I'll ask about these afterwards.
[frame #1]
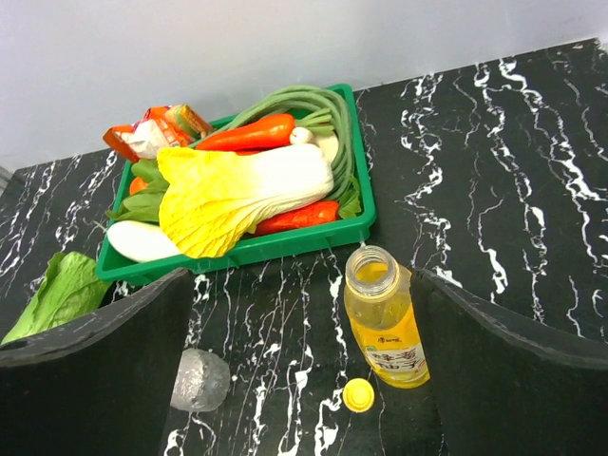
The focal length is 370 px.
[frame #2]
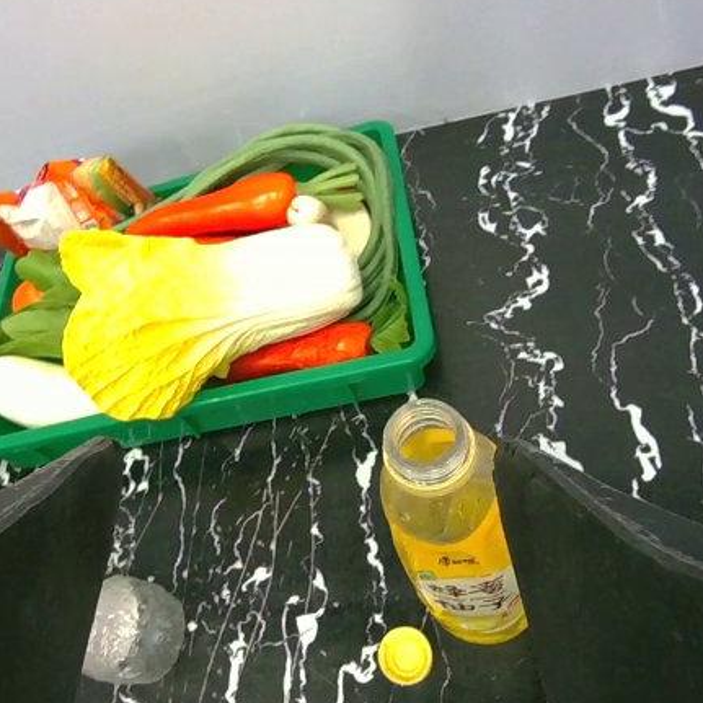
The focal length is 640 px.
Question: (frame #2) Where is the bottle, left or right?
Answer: left

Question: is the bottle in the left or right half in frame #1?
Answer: left

